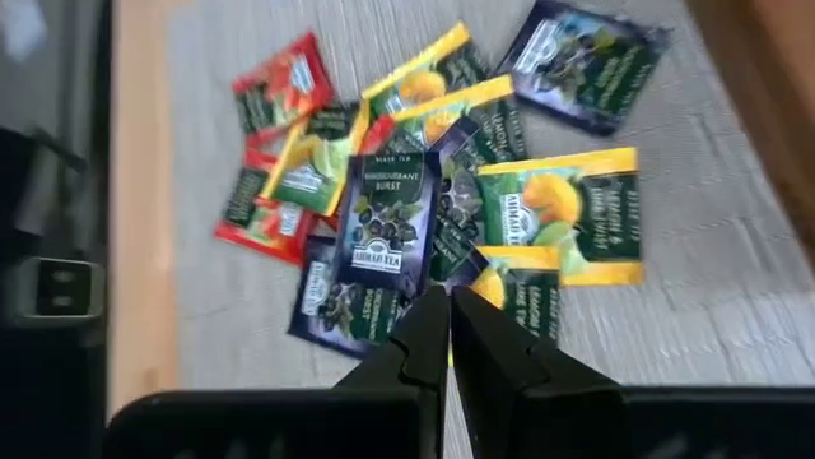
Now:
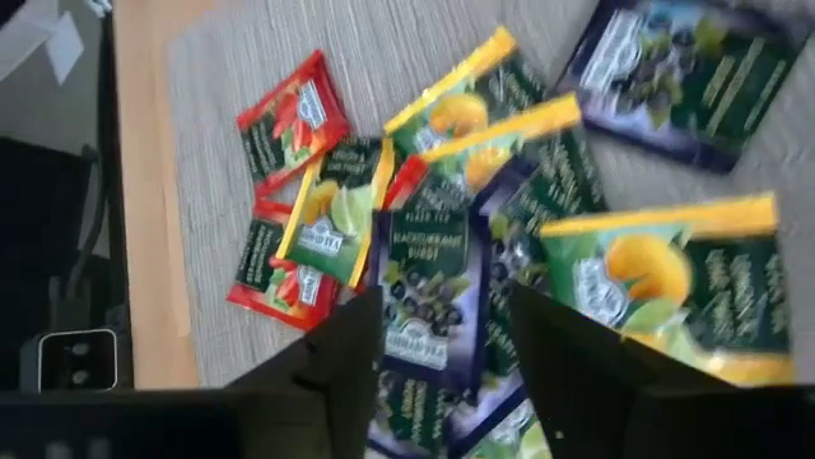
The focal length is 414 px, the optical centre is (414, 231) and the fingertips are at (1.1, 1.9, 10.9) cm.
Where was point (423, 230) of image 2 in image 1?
[389, 170]
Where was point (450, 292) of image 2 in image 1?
[407, 215]
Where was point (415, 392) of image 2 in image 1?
[374, 298]
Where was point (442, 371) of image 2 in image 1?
[397, 275]
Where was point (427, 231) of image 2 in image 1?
[391, 170]
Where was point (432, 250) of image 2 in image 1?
[395, 184]
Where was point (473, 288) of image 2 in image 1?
[424, 211]
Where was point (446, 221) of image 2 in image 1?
[407, 160]
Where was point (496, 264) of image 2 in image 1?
[444, 195]
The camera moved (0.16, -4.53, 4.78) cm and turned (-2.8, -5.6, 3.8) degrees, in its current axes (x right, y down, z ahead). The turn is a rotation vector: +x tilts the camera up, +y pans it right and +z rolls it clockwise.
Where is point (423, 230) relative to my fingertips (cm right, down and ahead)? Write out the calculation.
Same point in image 1: (389, 170)
Lens distortion: small
Without the rotation = (389, 170) rotated by (2.8, 5.6, -3.8) degrees = (425, 150)
Parallax in y = 150 - 230 = -80 px
Pixels from centre = 150 - 231 = -81 px
Depth = (focal length · move down - pixels from centre · move ahead) / parallax = (414 · (-4.53) - (-81) · 4.78) / (-80) = (-1875.42 - (-387.18)) / (-80) = -1488.24 / (-80) = 18.6 cm
Right of the camera = (x - centre x) · depth / focal length = (423 - 414) · 18.6 / 414 = 0.4 cm
Down from the camera = (y - centre y) · depth / focal length = (230 - 231) · 18.6 / 414 = 0.0 cm
Offset = (right, down, depth) - fingertips = (0.4, 0.0, 18.6) - (1.1, 1.9, 10.9) = (-0.7, -1.9, 7.7) cm
If I closed now, would that point be between the fingertips? no
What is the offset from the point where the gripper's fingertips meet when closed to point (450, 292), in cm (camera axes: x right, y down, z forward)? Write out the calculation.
Same point in image 1: (407, 215)
Lens distortion: small
Without the rotation = (407, 215) rotated by (2.8, 5.6, -3.8) degrees = (446, 194)
Parallax in y = 194 - 292 = -98 px
Pixels from centre = 194 - 231 = -37 px
Depth = (focal length · move down - pixels from centre · move ahead) / parallax = (414 · (-4.53) - (-37) · 4.78) / (-98) = (-1875.42 - (-176.86)) / (-98) = -1698.56 / (-98) = 17.3 cm
Right of the camera = (x - centre x) · depth / focal length = (450 - 414) · 17.3 / 414 = 1.5 cm
Down from the camera = (y - centre y) · depth / focal length = (292 - 231) · 17.3 / 414 = 2.5 cm
Offset = (right, down, depth) - fingertips = (1.5, 2.5, 17.3) - (1.1, 1.9, 10.9) = (0.4, 0.6, 6.4) cm
If I closed now, would that point be between the fingertips? no
